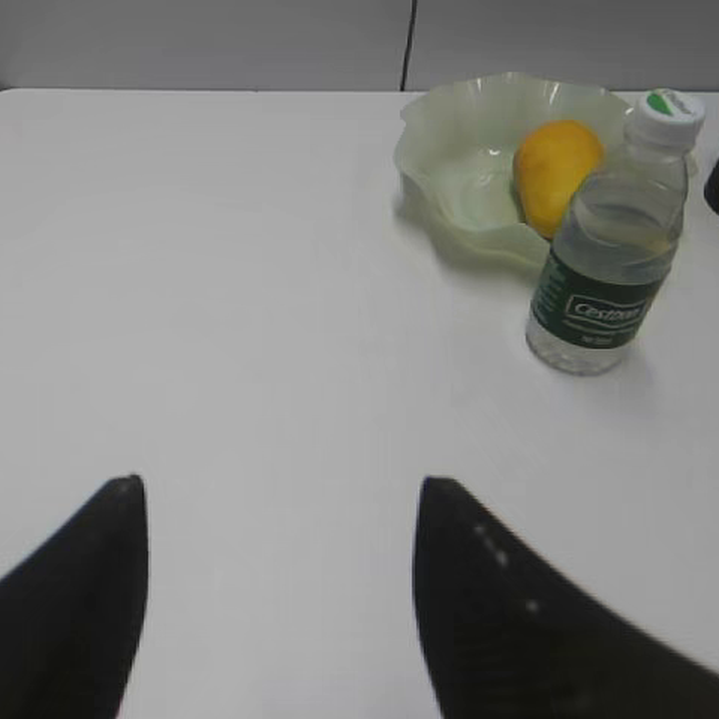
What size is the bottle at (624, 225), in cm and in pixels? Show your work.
Real size ≈ 17.0 cm
Edge pixels: (557, 368), (686, 94)
Size in the image = sqrt((686 - 557)^2 + (368 - 94)^2) = 303 px
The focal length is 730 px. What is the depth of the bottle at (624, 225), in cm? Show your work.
Distance from the camera = focal length * real size / size in the image = 730 * 17.0 / 303 = 41.0 cm
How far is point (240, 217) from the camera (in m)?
0.57
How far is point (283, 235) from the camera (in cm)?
55.5
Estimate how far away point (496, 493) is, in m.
0.40
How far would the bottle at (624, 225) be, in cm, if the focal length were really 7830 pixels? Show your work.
Distance from the camera = focal length * real size / size in the image = 7830 * 17.0 / 303 = 439.3 cm
